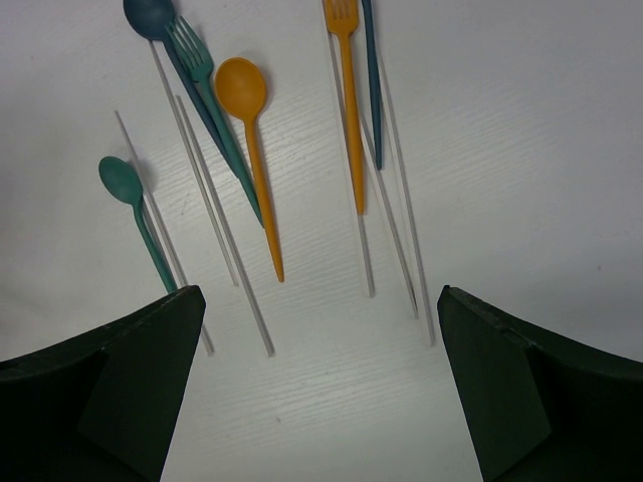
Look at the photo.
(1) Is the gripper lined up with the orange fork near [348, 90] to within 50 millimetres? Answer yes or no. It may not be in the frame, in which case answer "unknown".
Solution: yes
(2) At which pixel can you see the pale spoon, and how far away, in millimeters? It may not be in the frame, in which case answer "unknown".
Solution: unknown
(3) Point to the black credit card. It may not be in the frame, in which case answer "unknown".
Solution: unknown
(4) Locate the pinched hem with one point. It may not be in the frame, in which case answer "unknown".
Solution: unknown
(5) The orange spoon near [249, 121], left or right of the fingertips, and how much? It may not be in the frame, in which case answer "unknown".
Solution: left 55 millimetres
